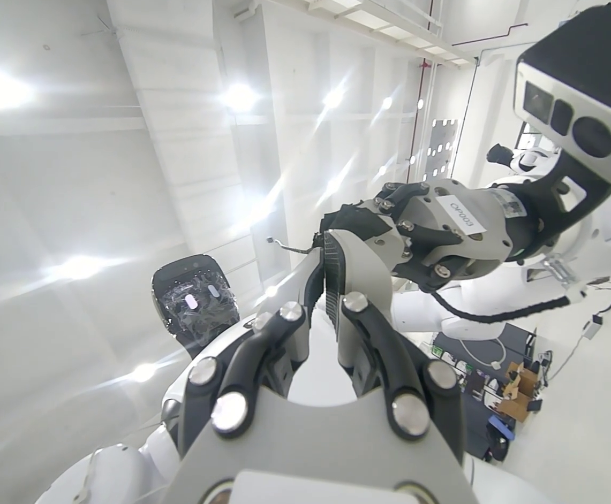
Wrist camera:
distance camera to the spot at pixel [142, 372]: 4.6 metres.
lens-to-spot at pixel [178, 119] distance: 4.1 metres.
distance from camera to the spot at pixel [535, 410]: 2.8 metres.
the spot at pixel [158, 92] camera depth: 3.9 metres.
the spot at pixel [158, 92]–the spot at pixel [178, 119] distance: 0.4 metres.
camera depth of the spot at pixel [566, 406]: 2.2 metres.
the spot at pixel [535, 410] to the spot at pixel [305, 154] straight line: 5.7 metres.
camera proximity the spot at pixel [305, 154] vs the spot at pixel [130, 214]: The spot at pixel [130, 214].
